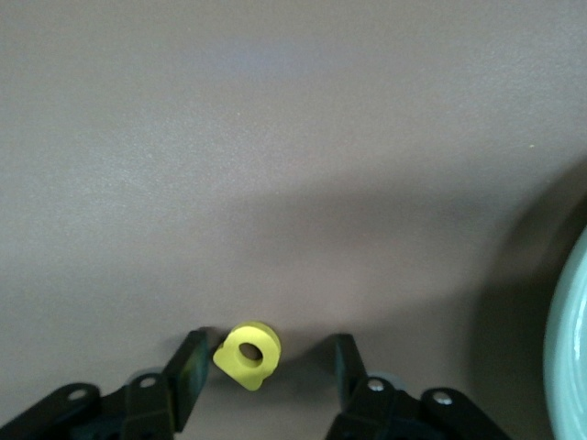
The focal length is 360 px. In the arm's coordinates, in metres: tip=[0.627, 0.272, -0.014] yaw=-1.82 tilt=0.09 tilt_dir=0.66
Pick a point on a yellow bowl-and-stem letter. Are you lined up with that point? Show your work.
Yellow bowl-and-stem letter: at (248, 353)
Where the gripper would land: (272, 350)
Gap right in the picture ≈ -0.009 m
Gap up in the picture ≈ 0.003 m
Picture right, in the arm's axes = (cos(yaw), sin(yaw)) = (cos(-1.82), sin(-1.82)) = (-0.247, -0.969)
Picture up, in the arm's axes = (-sin(yaw), cos(yaw)) = (0.969, -0.247)
Move = gap right × picture right + gap up × picture up = -0.009 × (-0.247, -0.969) + 0.003 × (0.969, -0.247) = (0.005, 0.008) m
Target = tip + move = (0.627, 0.272) + (0.005, 0.008) = (0.632, 0.280) m
Length of the move = √(0.005² + 0.008²) = 0.009 m
Lined up (within 0.02 m)? 0.009 < 0.02, so yes
